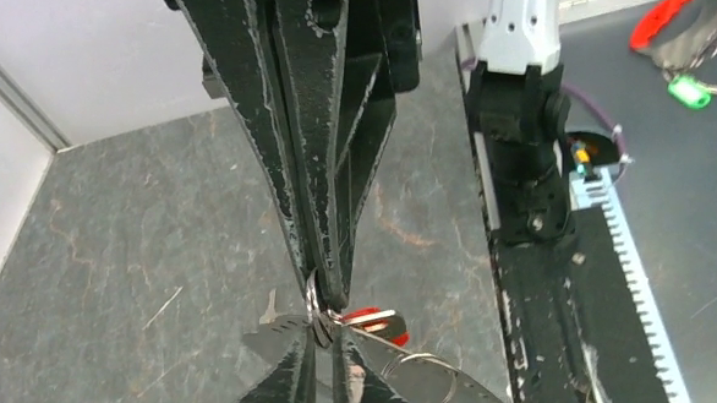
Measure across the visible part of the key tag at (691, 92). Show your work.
True span ~ 4.6 cm
Edge pixels: (673, 79), (706, 104)
Span in pixels = sqrt((706 - 673)**2 + (104 - 79)**2) = 41 px
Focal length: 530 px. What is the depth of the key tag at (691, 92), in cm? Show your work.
Depth = focal length * true span / span in pixels = 530 * 4.6 / 41 = 59.5 cm
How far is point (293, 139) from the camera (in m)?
0.140
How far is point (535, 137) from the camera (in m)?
0.487
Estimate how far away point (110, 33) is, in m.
0.798
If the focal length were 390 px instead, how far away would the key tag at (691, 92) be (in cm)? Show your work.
Depth = focal length * true span / span in pixels = 390 * 4.6 / 41 = 43.8 cm
